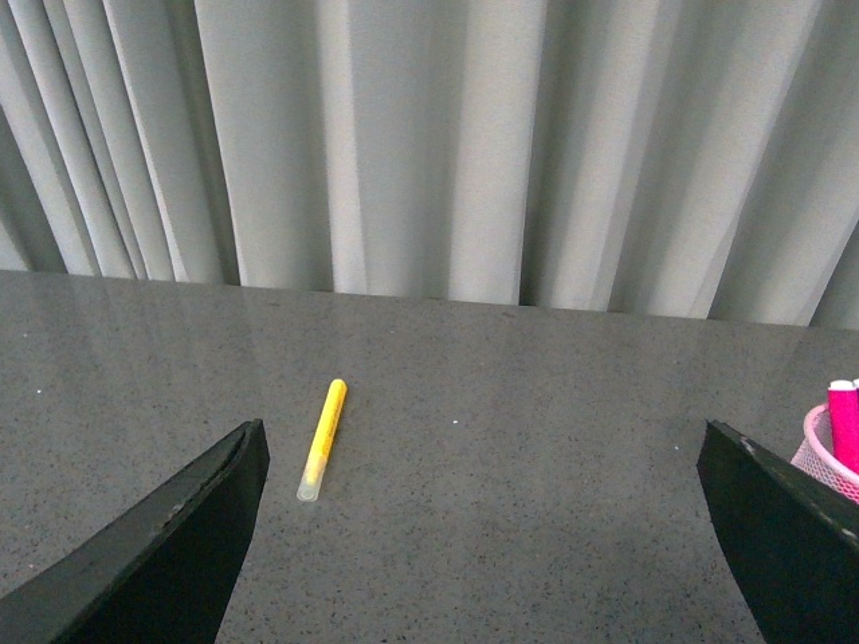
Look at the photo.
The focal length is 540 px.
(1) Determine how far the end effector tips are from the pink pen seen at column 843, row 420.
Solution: 0.374m from the fingertips.
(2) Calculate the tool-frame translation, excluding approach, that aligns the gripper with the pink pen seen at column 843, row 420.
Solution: Shift 0.270m right and 0.162m down.
